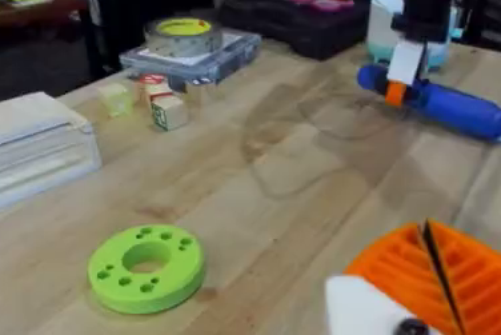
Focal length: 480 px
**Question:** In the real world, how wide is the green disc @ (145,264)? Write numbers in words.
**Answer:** Nine centimetres

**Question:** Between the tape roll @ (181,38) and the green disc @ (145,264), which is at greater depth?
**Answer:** The tape roll

